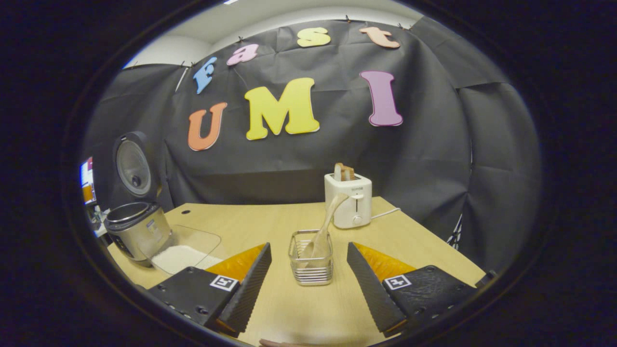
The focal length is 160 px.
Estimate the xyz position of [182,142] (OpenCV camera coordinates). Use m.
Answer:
(-0.803, -0.339, 0.755)

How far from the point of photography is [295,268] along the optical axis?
239 millimetres

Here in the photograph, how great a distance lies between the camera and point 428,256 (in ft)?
0.828

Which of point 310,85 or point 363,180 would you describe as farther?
point 310,85

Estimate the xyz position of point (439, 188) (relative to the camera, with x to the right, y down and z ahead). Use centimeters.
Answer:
(60.2, 0.1, 53.2)

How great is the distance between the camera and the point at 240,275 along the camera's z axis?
3.34 inches

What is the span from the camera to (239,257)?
0.110 metres

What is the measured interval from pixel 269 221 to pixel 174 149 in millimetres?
888

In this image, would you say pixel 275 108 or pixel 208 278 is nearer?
pixel 208 278

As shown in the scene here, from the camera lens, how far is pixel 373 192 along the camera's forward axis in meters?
0.686

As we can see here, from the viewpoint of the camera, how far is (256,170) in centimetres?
71.4

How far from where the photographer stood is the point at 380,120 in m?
0.539

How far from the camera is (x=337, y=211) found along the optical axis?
461 mm

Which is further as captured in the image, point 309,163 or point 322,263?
point 309,163

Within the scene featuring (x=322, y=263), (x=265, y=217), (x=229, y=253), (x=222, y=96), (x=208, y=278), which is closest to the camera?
(x=208, y=278)

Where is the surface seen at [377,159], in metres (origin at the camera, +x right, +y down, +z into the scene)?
(0.304, -0.139, 0.621)

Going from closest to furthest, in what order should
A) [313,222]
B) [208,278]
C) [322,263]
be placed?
[208,278] < [322,263] < [313,222]

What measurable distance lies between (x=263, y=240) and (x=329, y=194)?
0.889 ft

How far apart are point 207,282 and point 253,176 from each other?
70.3cm

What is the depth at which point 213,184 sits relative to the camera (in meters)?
0.788

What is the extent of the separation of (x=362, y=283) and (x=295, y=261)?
6.20 inches

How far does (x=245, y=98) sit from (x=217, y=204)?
26.76 inches

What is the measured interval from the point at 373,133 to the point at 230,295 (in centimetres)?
68.2
